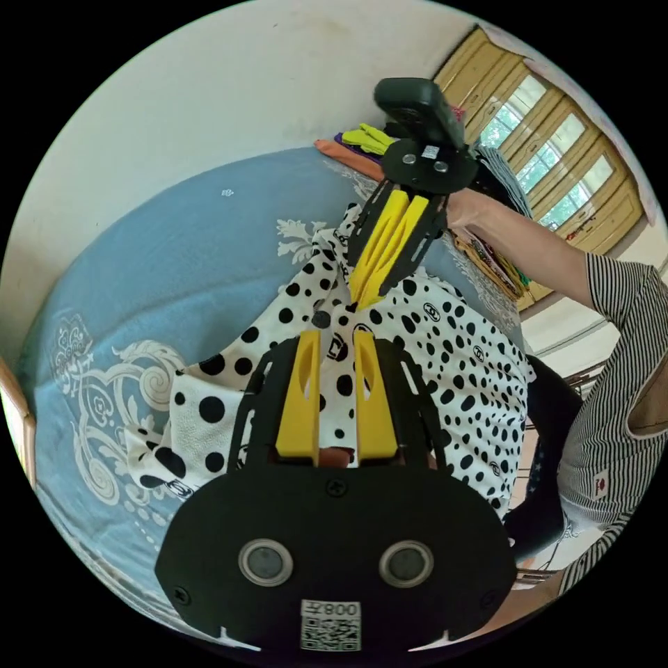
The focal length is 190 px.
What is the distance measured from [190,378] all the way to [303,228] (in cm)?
30.0

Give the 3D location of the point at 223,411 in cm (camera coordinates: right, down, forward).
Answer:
(-10.9, 6.8, 15.9)

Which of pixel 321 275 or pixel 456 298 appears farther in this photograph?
pixel 456 298

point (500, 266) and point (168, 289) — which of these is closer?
point (168, 289)

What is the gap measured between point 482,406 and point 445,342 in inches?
5.76

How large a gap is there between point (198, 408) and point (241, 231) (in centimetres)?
27.1

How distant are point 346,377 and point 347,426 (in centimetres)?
5.7

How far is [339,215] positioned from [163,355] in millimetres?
406

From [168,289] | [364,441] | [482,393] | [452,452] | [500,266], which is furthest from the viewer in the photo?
[500,266]

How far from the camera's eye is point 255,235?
276mm

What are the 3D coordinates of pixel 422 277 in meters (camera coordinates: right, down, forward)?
(0.163, -0.120, 0.345)

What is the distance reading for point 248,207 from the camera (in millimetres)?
294

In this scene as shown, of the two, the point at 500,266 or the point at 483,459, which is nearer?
the point at 483,459

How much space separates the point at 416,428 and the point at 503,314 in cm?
65.8

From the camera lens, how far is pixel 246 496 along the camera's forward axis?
42 mm

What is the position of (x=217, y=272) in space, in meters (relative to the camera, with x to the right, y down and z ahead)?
(-0.166, -0.093, 0.231)

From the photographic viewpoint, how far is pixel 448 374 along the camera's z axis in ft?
0.965

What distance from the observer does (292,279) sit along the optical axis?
256mm

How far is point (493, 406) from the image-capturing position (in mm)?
299

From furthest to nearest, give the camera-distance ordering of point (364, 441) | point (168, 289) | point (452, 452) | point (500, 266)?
point (500, 266), point (452, 452), point (168, 289), point (364, 441)

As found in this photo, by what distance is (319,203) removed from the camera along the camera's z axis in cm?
36.7

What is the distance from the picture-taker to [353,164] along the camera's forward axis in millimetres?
513

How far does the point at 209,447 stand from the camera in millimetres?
143
